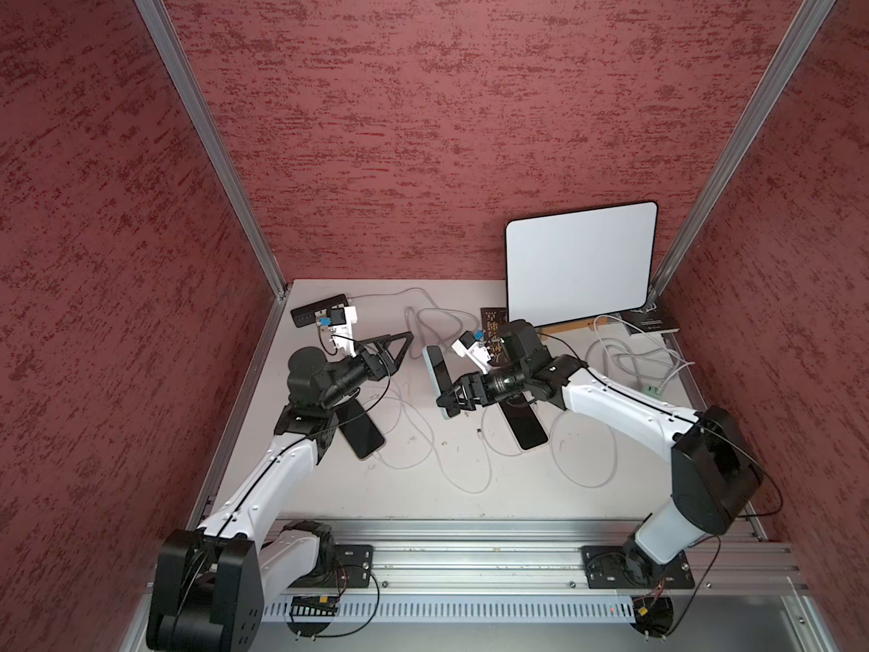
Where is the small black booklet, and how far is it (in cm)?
(655, 318), 115.1 cm
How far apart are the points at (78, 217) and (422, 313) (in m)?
0.76
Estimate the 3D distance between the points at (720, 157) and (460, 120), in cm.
62.9
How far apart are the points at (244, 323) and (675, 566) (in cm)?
114.5
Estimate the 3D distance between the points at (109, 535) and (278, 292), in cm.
75.5
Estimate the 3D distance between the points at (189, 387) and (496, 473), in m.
0.69
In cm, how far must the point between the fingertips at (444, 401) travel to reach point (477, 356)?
11.3
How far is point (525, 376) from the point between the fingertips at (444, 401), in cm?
18.8
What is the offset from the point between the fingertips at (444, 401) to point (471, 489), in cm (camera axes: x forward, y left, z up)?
6.5, -5.6, -20.3
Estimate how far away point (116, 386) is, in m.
0.66
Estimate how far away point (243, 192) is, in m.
1.01
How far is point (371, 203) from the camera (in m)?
1.04
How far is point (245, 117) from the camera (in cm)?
87.7
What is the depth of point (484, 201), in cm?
104.1
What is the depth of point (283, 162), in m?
0.96
